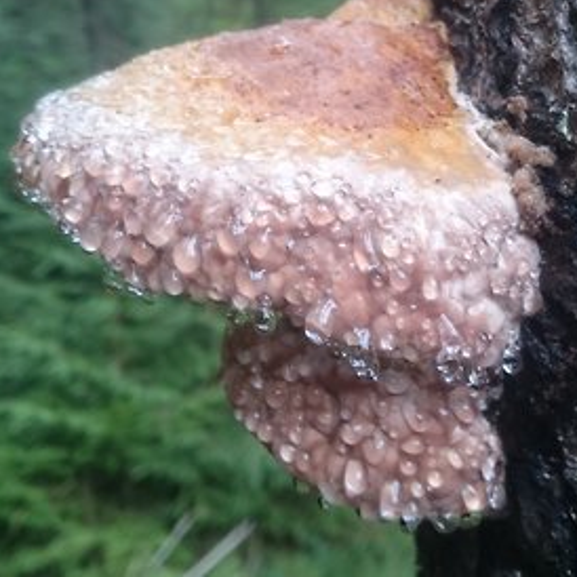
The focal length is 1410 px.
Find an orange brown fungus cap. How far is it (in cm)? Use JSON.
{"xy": [304, 182], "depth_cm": 25.1}
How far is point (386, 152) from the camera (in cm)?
26.3
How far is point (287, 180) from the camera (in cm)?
25.1
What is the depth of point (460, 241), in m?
0.255
